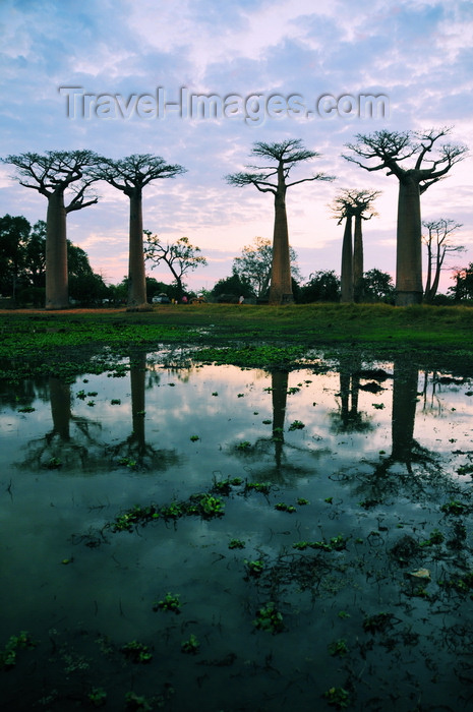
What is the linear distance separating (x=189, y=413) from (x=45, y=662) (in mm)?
4547

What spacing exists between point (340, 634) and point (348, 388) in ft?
20.8

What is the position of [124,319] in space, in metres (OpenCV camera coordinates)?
(-6.60, -2.13, 29.58)

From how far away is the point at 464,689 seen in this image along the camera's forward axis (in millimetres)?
2158

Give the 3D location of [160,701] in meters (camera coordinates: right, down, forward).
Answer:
(-0.32, 1.45, 2.10)

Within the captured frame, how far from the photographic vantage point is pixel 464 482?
4.35 metres

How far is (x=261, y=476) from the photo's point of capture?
14.6 feet

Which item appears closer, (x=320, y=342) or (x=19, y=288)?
(x=320, y=342)

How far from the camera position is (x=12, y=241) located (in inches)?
2117

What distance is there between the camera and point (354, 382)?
9.04 meters

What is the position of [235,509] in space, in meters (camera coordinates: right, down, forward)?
(-0.01, 1.15, 3.78)

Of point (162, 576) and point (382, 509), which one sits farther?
point (382, 509)

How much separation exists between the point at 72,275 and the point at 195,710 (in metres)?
61.5

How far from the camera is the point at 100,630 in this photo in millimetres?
2488

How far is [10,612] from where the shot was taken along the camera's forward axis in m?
2.62

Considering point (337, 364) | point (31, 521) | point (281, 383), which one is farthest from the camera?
point (337, 364)

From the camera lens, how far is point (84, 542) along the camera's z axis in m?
3.28

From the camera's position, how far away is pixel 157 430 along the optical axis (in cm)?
591

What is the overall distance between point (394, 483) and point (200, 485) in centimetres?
166

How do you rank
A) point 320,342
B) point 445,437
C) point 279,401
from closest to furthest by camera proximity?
point 445,437
point 279,401
point 320,342

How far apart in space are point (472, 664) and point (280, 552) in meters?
1.19

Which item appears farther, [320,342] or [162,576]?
[320,342]

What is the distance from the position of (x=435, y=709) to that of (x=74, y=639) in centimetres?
165
